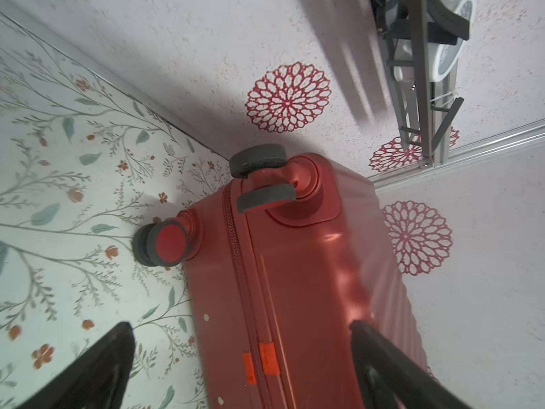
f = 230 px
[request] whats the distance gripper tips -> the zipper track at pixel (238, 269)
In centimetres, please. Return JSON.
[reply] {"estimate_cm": 17.3}
